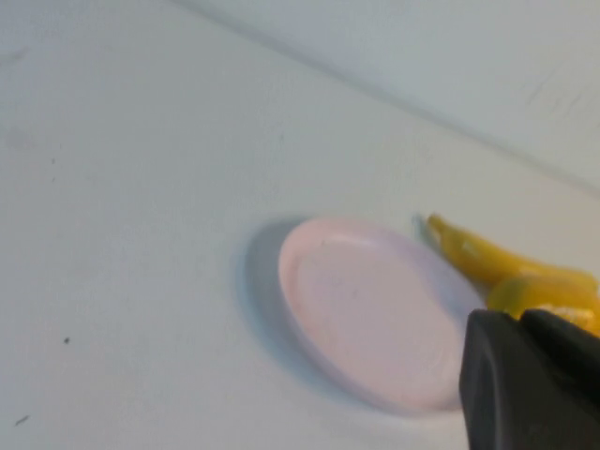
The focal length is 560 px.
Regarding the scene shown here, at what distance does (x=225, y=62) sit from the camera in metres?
0.625

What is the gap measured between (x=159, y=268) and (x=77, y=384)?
9.8 cm

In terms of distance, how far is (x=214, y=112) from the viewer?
540 millimetres

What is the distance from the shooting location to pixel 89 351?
0.310 metres

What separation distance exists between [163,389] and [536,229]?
1.581 feet

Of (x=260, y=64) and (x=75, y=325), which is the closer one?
(x=75, y=325)

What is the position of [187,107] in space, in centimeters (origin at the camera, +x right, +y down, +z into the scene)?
(-10.1, -11.6, 52.6)

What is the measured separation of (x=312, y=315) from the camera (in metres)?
0.394

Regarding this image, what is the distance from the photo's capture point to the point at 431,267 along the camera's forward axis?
1.608ft

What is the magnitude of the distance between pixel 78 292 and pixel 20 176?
10.2 centimetres

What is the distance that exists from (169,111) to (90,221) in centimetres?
16.9

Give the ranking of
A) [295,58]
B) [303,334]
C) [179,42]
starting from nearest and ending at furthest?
[303,334] → [179,42] → [295,58]

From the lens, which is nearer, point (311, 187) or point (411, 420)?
point (411, 420)

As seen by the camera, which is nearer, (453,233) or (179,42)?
(453,233)

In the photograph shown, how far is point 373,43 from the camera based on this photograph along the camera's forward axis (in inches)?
26.78

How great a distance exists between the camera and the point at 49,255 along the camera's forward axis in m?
0.344

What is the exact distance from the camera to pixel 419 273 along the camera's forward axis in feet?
1.589

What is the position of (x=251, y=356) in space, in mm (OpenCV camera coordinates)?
(-28, 77, 350)

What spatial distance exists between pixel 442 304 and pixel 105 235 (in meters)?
0.269

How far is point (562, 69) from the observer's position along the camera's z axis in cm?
69.7

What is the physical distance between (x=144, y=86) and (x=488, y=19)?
401mm

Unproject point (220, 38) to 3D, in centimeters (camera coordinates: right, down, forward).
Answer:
(-8.8, -22.5, 66.0)

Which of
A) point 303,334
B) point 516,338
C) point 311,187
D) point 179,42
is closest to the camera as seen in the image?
point 516,338
